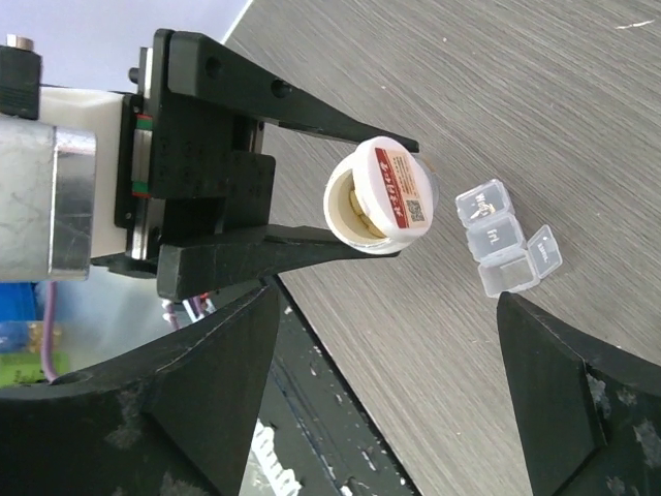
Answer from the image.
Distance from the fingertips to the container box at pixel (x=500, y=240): two hundred six millimetres.
